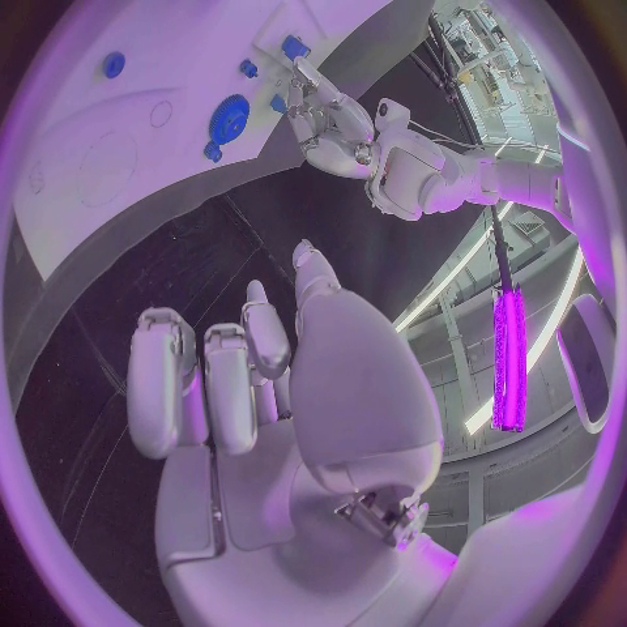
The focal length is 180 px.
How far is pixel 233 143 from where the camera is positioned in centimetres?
22.9

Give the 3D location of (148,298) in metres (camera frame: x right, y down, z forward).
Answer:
(-0.632, -0.047, 0.531)

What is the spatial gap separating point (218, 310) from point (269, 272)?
0.302 meters

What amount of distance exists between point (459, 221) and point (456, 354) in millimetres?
1583

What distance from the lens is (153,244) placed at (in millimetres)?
513

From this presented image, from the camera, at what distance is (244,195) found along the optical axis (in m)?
0.797

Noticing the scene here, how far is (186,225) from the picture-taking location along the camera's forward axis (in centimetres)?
61.1

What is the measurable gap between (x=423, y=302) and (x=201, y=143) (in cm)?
282.7

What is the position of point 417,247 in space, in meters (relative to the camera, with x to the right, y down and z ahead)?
(0.779, -0.374, 1.078)

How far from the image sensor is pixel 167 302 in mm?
598

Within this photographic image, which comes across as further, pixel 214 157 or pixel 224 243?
pixel 224 243

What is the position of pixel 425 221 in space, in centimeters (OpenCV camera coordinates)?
(80.6, -50.5, 98.9)

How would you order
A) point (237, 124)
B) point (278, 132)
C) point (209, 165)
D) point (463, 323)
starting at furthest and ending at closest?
point (463, 323), point (278, 132), point (209, 165), point (237, 124)

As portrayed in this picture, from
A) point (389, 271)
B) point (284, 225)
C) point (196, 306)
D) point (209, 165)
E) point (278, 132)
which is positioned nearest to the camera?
point (209, 165)

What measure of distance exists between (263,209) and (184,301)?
532 millimetres

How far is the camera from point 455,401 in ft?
6.619

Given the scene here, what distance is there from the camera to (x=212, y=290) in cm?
74.0

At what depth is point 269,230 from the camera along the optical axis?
2.952 ft

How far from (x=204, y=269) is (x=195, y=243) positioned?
4.06 inches

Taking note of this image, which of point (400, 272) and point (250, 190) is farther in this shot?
point (400, 272)

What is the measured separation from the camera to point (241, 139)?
237 millimetres

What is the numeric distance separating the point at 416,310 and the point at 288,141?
256.5 centimetres

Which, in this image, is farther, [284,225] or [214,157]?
[284,225]
